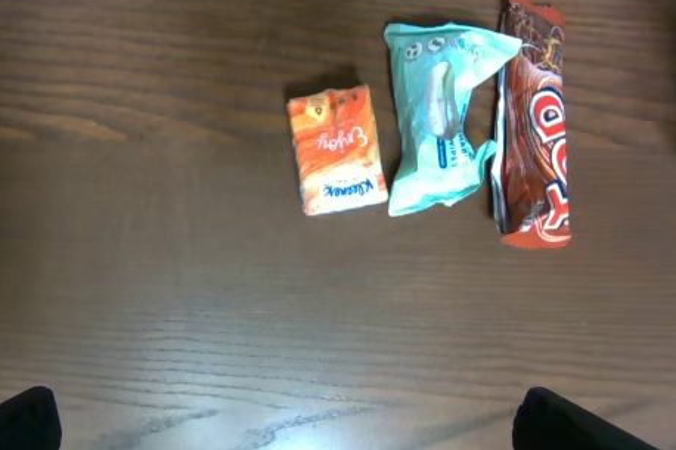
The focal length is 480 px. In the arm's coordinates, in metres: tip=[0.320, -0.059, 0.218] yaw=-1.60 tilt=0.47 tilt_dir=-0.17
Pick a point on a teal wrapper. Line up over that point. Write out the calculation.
Teal wrapper: at (450, 55)
Where the gripper would land: (260, 298)
Offset right in the picture ~ 0.111 m
Offset up in the picture ~ 0.150 m
Picture right, in the arm's axes = (cos(yaw), sin(yaw)) = (cos(-1.60), sin(-1.60)) = (-0.029, -1.000)
Picture up, in the arm's axes = (-sin(yaw), cos(yaw)) = (1.000, -0.029)
Move = offset right * picture right + offset up * picture up = 0.111 * (-0.029, -1.000) + 0.150 * (1.000, -0.029) = (0.147, -0.115) m
Target = tip + move = (0.320, -0.059) + (0.147, -0.115) = (0.467, -0.174) m
Distance to move = sqrt(0.147**2 + (-0.115)**2) = 0.187 m
Already lined up (within 0.02 m)? 0.187 >= 0.02, so no
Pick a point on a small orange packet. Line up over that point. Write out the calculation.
Small orange packet: at (329, 114)
Where the gripper would land: (260, 298)
Offset right in the picture ~ 0.041 m
Offset up in the picture ~ 0.116 m
Picture right, in the arm's axes = (cos(yaw), sin(yaw)) = (cos(-1.60), sin(-1.60)) = (-0.029, -1.000)
Picture up, in the arm's axes = (-sin(yaw), cos(yaw)) = (1.000, -0.029)
Move = offset right * picture right + offset up * picture up = 0.041 * (-0.029, -1.000) + 0.116 * (1.000, -0.029) = (0.115, -0.044) m
Target = tip + move = (0.320, -0.059) + (0.115, -0.044) = (0.435, -0.103) m
Distance to move = sqrt(0.115**2 + (-0.044)**2) = 0.123 m
Already lined up (within 0.02 m)? 0.123 >= 0.02, so no
